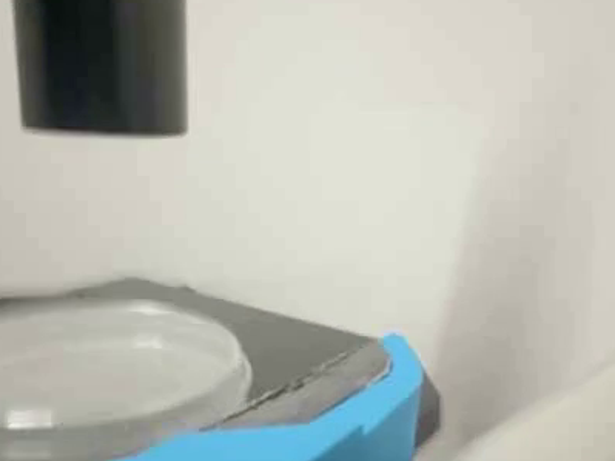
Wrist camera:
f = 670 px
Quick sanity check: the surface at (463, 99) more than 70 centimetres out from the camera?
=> No.
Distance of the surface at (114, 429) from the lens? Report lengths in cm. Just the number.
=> 15.5
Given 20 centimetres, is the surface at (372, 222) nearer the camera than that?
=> No.
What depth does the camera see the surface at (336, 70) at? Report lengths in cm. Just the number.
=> 41.1
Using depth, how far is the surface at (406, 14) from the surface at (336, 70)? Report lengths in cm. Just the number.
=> 5.5
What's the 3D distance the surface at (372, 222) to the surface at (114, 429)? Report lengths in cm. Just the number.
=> 27.6
